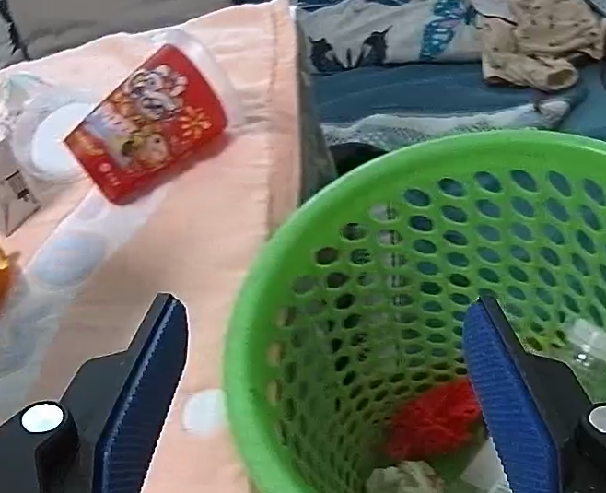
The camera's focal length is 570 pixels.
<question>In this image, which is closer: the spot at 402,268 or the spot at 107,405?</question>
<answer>the spot at 107,405</answer>
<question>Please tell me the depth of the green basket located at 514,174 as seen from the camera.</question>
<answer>~13.1in</answer>
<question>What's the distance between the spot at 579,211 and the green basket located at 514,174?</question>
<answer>~2.0in</answer>
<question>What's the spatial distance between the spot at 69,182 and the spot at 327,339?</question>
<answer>~9.6in</answer>
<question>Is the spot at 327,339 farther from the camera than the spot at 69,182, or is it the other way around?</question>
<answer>the spot at 69,182</answer>
